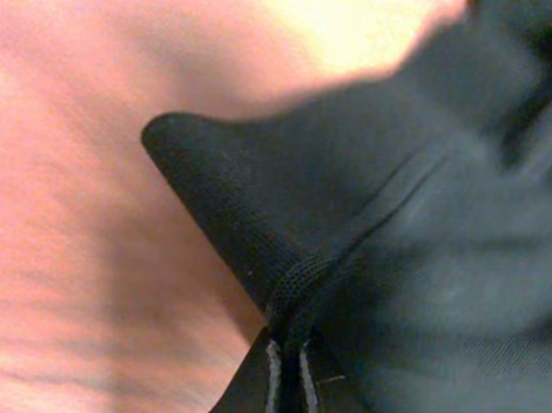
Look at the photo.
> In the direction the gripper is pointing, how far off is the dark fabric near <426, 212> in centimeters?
8.9 cm
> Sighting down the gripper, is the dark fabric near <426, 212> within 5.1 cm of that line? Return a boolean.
false
